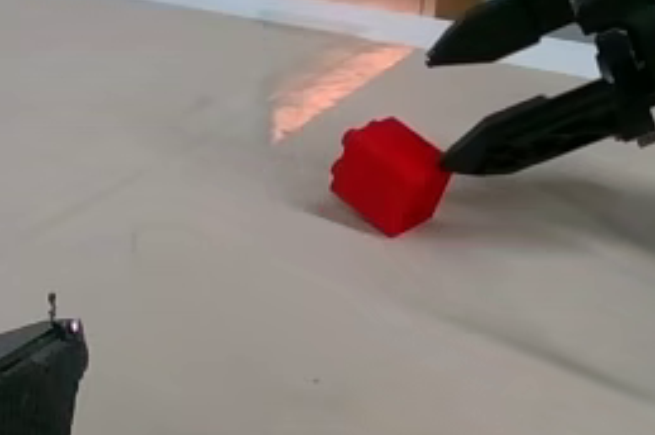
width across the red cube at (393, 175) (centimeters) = 4.8
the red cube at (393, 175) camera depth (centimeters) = 41.3
